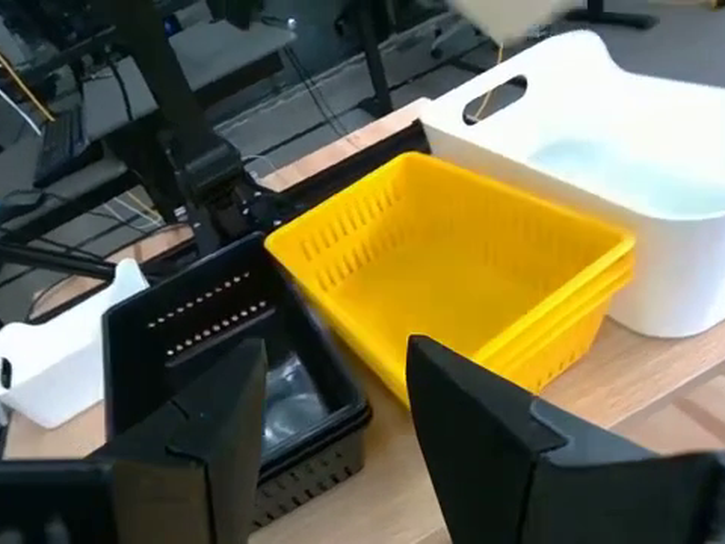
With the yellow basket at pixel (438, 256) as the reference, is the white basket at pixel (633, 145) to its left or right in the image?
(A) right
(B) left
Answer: A
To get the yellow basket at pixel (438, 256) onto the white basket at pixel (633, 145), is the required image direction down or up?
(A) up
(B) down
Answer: A
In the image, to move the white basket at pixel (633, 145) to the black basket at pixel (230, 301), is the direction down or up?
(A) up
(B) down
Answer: B
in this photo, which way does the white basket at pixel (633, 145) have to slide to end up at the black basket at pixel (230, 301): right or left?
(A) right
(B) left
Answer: B
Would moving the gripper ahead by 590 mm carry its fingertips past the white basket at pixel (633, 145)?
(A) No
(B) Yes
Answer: B
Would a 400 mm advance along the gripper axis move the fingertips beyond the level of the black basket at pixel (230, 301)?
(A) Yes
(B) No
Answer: A
